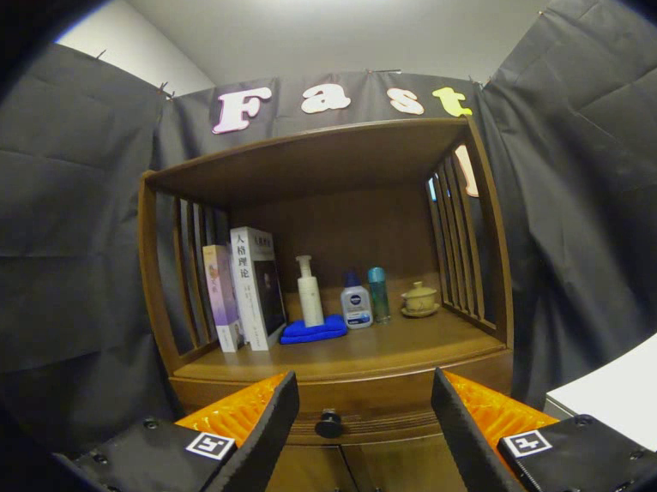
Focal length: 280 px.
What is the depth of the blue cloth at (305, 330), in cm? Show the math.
Physical size ≈ 13.2 cm
Edge pixels: (280, 335), (345, 324)
Apparent size = √((345 - 280)² + (335 - 324)²) = 66 px
Depth = focal length × physical size / apparent size = 280 × 13.2 / 66 = 56.0 cm
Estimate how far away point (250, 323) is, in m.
0.484
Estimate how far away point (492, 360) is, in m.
0.344
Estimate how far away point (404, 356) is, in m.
0.393
